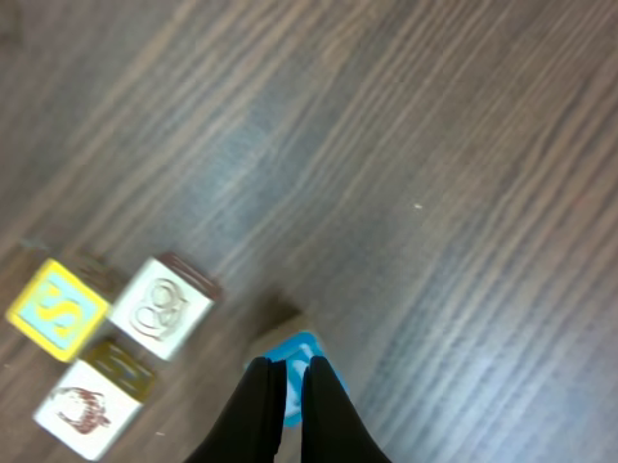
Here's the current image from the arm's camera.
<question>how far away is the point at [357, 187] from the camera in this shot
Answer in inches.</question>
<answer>Maybe 7.6 inches.</answer>
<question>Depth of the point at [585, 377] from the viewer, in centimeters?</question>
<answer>It's about 20.2 centimeters away.</answer>
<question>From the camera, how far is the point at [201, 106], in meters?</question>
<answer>Somewhere near 0.186 meters.</answer>
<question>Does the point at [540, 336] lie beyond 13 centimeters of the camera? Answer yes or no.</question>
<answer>yes</answer>
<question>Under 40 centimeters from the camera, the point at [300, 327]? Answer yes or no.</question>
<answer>yes</answer>
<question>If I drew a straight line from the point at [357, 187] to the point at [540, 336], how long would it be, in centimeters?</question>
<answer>~11.0 centimeters</answer>
